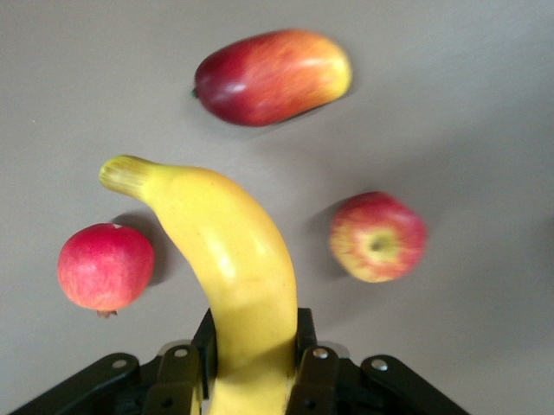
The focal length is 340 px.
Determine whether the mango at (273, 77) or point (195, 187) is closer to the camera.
point (195, 187)
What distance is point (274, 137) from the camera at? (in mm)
roughly 306 millimetres
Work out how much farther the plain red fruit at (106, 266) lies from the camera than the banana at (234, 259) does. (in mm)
roughly 147 millimetres
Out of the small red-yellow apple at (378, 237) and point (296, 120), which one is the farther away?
point (296, 120)
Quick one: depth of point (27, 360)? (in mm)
roughly 378 millimetres
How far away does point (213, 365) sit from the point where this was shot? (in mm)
roughly 135 millimetres
